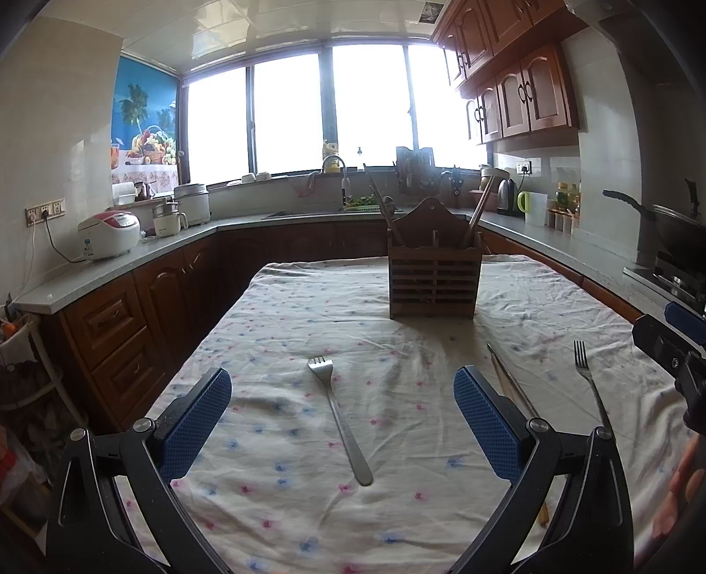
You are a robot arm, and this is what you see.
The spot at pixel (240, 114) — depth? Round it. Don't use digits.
one hundred eighty-five centimetres

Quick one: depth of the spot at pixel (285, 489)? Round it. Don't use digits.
seventeen centimetres

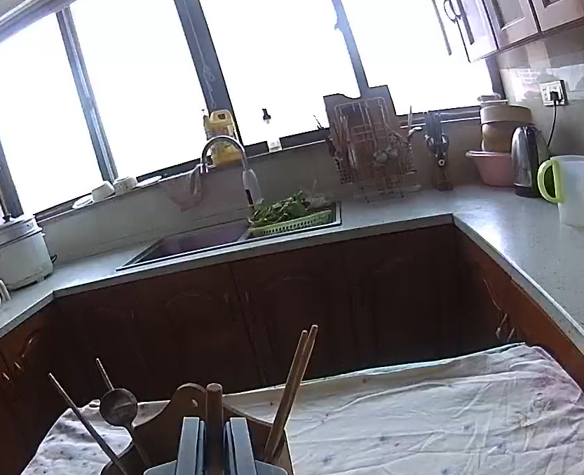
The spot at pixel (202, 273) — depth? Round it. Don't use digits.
one hundred thirty-six centimetres

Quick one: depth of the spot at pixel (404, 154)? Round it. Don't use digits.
one hundred fifty-six centimetres

